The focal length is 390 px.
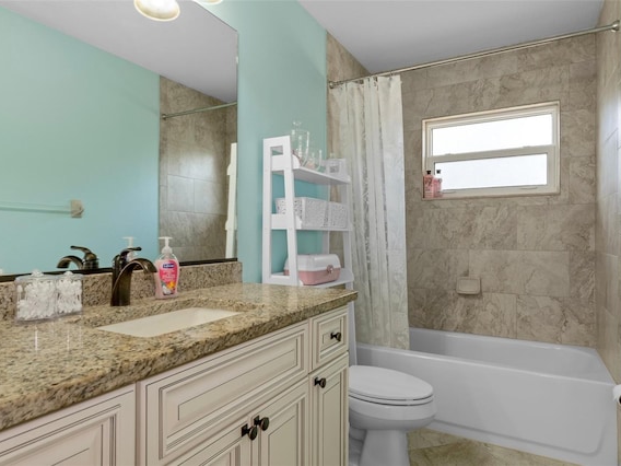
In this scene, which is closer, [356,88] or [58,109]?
[58,109]

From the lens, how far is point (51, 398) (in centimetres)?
53

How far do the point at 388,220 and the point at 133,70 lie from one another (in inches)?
62.1

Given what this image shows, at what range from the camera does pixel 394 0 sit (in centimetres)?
228

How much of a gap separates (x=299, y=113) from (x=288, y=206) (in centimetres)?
73

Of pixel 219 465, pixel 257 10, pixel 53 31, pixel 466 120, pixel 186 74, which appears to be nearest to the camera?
pixel 219 465

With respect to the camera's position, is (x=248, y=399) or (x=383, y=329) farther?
(x=383, y=329)

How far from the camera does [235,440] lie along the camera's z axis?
2.91ft

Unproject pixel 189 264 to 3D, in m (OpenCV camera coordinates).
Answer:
(-0.47, 0.12, 1.53)

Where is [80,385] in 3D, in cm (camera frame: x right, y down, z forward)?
(-34, 22, 57)

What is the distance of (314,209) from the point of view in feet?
6.53

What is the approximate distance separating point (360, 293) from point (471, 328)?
3.65 ft

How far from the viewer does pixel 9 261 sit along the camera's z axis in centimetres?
99

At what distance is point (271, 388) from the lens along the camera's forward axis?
1015 mm

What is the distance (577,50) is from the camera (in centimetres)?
268

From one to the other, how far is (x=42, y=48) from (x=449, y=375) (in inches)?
90.4

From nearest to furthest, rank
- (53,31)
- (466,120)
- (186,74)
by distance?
(53,31) < (186,74) < (466,120)

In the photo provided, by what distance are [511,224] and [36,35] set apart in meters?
2.94

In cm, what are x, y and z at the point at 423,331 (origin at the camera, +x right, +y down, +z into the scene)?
(90, 79, 312)

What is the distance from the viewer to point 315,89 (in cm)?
251

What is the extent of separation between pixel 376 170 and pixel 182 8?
1358mm

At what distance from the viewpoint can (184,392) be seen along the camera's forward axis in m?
0.76
